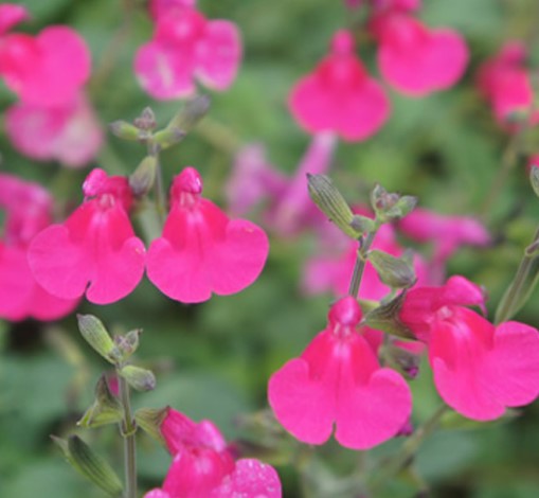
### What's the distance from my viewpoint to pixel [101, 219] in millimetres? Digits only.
223

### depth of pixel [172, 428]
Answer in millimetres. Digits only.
209

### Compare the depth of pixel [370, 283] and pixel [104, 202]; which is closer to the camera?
pixel [104, 202]

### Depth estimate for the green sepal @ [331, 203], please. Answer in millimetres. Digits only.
207

